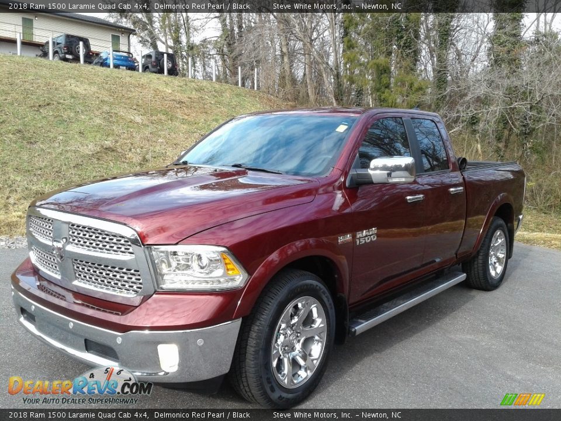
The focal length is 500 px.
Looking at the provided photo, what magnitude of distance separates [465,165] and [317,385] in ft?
10.2

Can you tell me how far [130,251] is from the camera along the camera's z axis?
271cm

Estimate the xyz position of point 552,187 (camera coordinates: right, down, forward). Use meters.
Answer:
(7.12, -0.59, 13.10)

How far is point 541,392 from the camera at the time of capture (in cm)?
356

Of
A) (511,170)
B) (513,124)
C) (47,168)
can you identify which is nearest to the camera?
(511,170)

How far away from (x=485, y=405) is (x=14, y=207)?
9525 millimetres

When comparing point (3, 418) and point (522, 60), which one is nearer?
point (3, 418)

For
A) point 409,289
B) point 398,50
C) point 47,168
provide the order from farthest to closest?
1. point 398,50
2. point 47,168
3. point 409,289

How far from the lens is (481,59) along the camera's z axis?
17.2 meters

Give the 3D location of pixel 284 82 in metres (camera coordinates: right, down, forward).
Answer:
(0.25, -7.24, 28.25)

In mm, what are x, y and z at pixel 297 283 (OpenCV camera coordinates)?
(103, 453, 3088)

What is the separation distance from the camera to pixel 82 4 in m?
39.8

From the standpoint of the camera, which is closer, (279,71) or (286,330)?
(286,330)

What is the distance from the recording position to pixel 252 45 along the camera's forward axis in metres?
26.6

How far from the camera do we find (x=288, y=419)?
122 inches

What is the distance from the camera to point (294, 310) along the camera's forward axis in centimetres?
320

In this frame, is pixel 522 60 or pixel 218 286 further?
pixel 522 60

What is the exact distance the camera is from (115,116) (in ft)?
58.4

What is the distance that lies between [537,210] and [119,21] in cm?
3675

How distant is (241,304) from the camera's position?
109 inches

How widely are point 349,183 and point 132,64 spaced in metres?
26.0

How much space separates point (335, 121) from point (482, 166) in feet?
8.10

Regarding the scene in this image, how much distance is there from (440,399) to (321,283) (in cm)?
114
